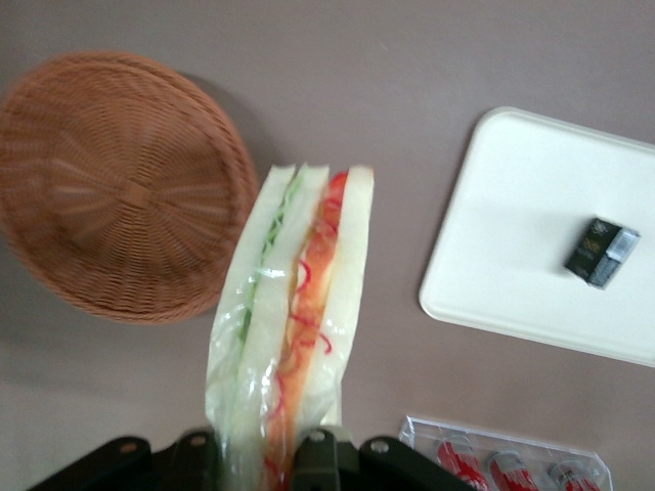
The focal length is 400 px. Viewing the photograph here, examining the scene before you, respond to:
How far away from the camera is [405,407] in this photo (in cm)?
57.4

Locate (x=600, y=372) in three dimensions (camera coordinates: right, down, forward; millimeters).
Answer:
(379, 172, 553)

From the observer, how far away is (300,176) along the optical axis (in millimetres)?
164

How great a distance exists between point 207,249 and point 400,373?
0.312 m

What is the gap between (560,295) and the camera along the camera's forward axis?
0.513 metres

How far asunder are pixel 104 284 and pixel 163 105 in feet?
0.742

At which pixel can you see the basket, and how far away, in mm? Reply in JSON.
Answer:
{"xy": [114, 188], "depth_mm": 457}

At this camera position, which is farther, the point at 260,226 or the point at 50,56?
the point at 50,56

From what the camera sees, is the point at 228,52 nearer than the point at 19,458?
Yes

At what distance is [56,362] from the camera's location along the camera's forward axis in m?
0.551

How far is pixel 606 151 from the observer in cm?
45.4

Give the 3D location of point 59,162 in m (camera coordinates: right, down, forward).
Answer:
(-0.307, -0.101, 0.448)

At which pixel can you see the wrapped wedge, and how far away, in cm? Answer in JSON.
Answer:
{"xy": [292, 327], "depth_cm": 12.1}

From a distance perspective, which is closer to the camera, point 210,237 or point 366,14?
point 366,14

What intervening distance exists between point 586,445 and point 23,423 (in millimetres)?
840

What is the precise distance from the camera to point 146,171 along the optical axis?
1.473 ft

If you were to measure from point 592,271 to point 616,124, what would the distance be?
169 mm

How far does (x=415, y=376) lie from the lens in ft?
1.825

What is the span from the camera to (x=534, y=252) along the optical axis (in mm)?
494
